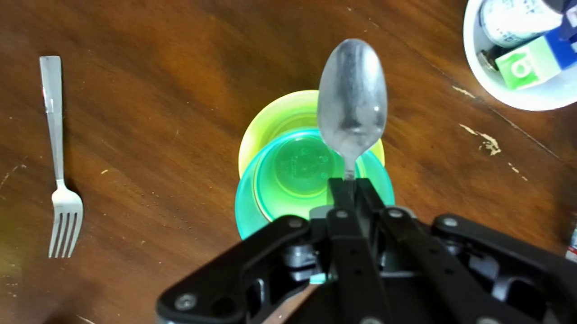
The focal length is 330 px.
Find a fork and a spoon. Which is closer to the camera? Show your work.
Fork: pixel (56, 144), depth ≈ 31.0 cm
Spoon: pixel (353, 96), depth ≈ 15.9 cm
Comparison: 15.9 < 31.0
Closer to the camera: spoon
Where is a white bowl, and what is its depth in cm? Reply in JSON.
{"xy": [525, 101], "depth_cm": 28.0}
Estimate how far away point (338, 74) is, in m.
0.162
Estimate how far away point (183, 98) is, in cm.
30.7
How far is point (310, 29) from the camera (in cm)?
29.9
